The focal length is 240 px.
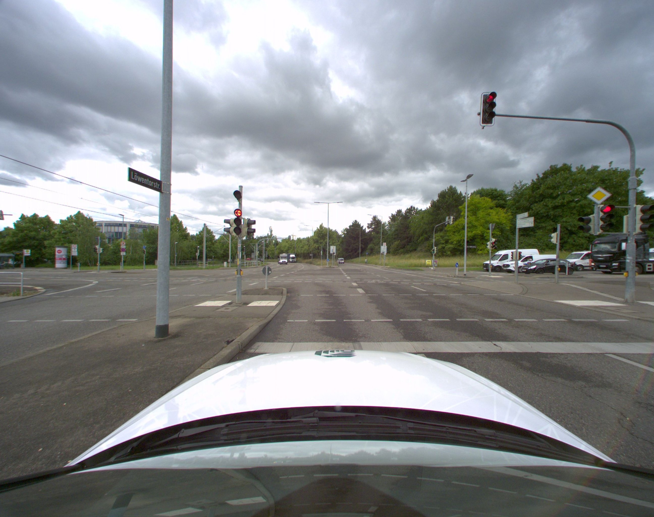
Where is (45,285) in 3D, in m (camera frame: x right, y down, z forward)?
(-17.69, 1.75, 15.13)

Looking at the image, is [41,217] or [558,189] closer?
[558,189]

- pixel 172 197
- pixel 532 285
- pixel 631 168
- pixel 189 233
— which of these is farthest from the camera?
pixel 189 233

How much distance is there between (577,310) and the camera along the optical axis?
687 cm

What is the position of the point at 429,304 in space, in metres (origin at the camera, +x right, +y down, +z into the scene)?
(3.13, 1.50, 7.80)

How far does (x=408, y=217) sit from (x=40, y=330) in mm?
71223

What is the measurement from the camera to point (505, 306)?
759 cm

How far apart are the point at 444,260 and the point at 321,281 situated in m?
34.9

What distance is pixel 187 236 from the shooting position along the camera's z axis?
6277cm

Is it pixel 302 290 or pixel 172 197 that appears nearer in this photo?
pixel 172 197

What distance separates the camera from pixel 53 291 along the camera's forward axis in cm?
1238

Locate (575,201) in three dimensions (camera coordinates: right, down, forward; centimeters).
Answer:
(4183, -935, 4189)

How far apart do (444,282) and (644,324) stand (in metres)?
9.63

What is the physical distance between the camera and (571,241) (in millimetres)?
41507

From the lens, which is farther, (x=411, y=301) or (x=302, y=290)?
(x=302, y=290)

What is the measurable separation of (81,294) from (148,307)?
6212mm

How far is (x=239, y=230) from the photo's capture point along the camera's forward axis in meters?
7.96

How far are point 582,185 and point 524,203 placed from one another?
8.02 m

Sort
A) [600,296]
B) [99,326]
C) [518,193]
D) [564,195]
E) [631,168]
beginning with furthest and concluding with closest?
[518,193] → [564,195] → [600,296] → [631,168] → [99,326]

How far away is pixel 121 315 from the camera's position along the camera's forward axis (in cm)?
682

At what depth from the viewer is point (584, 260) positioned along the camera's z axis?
27886 mm

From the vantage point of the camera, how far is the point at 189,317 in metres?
6.18

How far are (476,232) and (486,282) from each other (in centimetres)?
3463
